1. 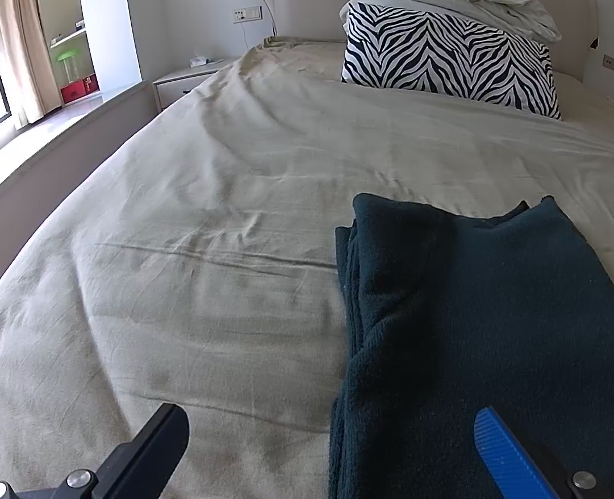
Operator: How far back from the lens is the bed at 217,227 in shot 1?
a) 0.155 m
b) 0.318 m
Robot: b
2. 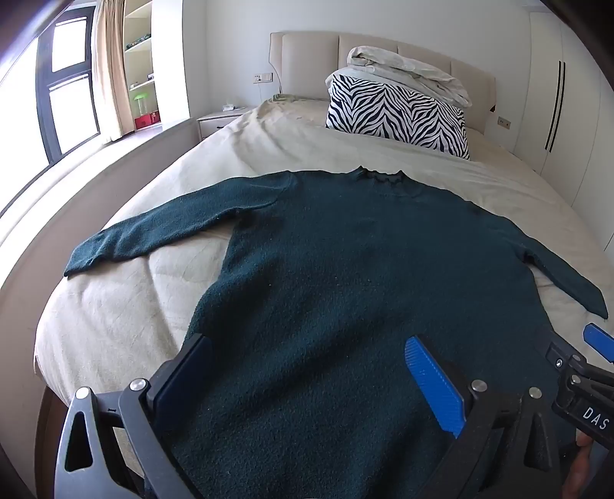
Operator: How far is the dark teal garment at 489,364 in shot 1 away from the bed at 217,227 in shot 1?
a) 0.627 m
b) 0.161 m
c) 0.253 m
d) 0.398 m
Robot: c
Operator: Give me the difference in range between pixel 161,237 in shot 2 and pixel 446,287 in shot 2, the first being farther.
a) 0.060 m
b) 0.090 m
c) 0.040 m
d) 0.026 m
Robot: c
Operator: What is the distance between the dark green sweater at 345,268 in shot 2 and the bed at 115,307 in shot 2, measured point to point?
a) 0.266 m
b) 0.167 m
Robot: a
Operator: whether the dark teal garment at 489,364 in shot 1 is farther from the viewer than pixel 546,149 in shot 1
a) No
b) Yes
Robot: a
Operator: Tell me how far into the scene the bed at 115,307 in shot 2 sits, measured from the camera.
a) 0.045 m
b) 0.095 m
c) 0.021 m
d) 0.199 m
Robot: d
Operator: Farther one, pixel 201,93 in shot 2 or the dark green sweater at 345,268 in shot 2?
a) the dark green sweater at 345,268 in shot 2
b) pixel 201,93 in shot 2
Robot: b
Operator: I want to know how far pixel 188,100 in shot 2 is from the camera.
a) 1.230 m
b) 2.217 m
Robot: a
